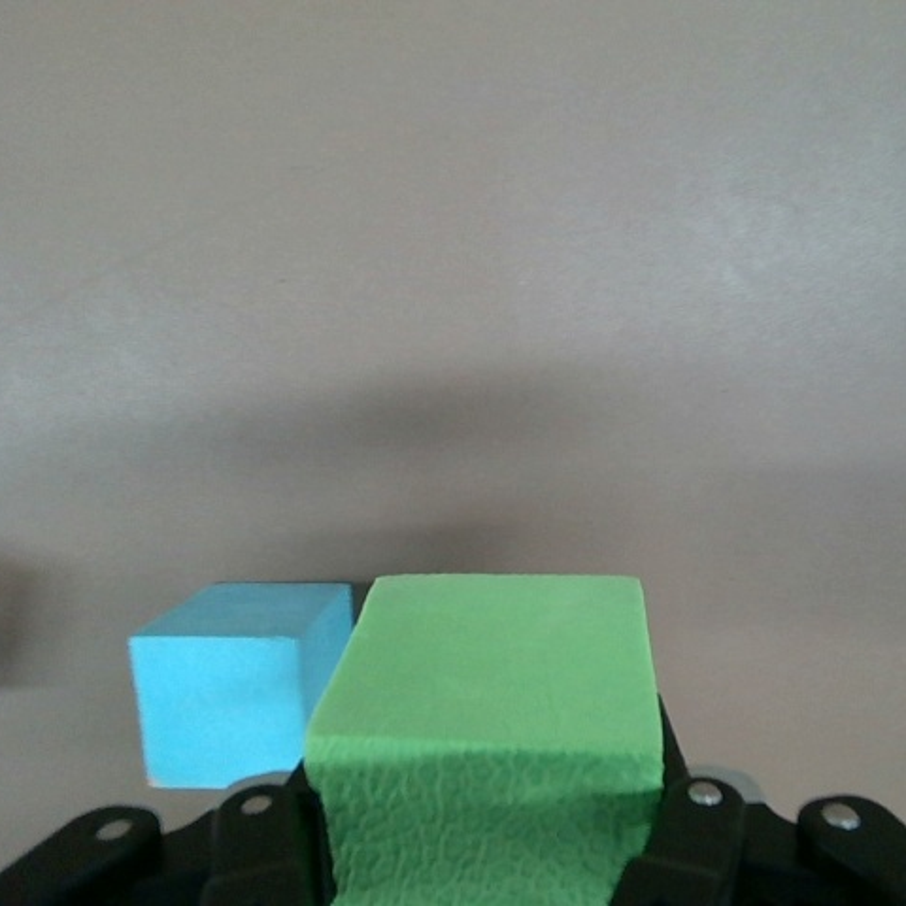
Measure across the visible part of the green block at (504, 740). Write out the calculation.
Real size ~ 5.6 cm
Endpoints: (306, 740), (661, 740)
Size in the image = 661 - 306 = 355 px
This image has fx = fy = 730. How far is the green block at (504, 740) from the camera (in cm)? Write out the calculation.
Depth = focal length * real size / size in the image = 730 * 5.6 / 355 = 11.5 cm
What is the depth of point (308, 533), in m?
0.306
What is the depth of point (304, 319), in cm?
29.1
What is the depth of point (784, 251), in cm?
27.6
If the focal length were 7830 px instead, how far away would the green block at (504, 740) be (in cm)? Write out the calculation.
Depth = focal length * real size / size in the image = 7830 * 5.6 / 355 = 123.5 cm
